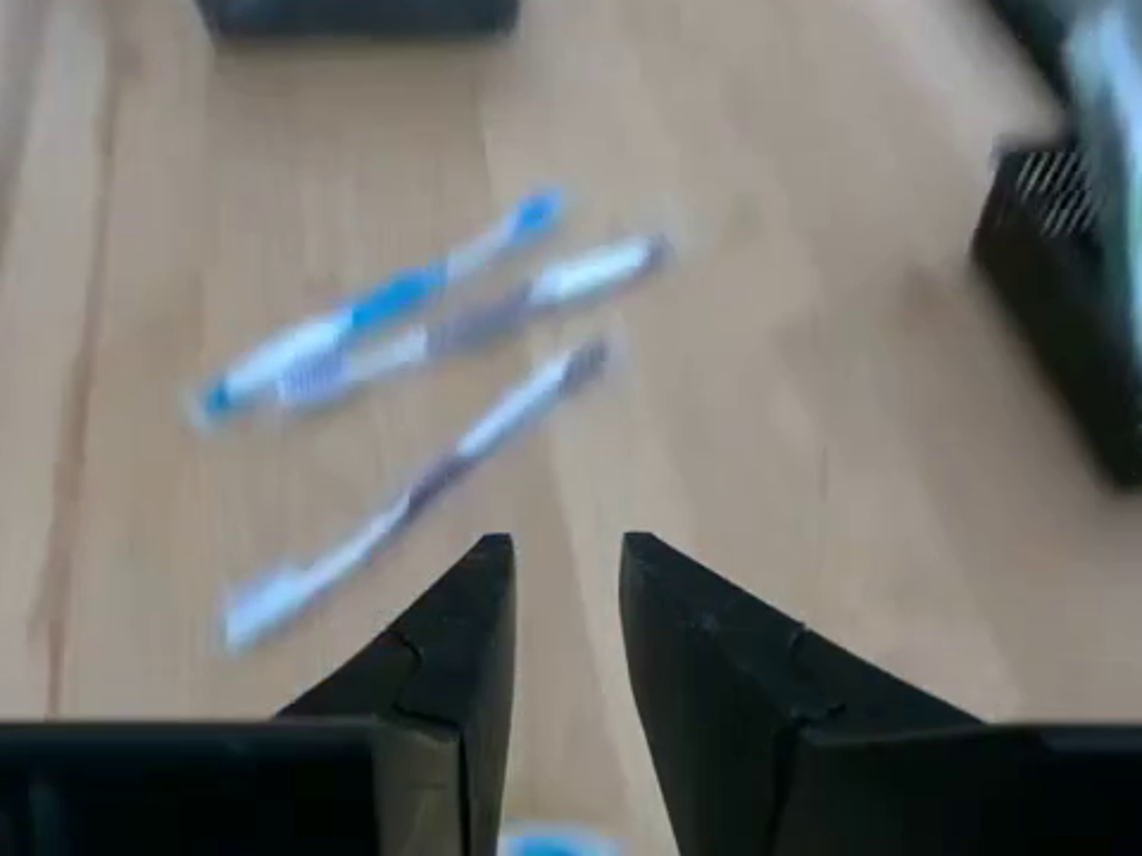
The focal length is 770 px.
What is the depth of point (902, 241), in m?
0.357
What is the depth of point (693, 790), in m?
0.077
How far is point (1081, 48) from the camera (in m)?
0.326
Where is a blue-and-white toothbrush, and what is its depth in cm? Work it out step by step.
Position in the image: (324, 334)
Edges: (190, 413), (560, 197)
Size in the image = √((560 − 190)² + (413 − 197)²) = 428 px
Actual size ≈ 19.8 cm
Depth = focal length × actual size ÷ size in the image = 770 × 19.8 ÷ 428 = 35.6 cm
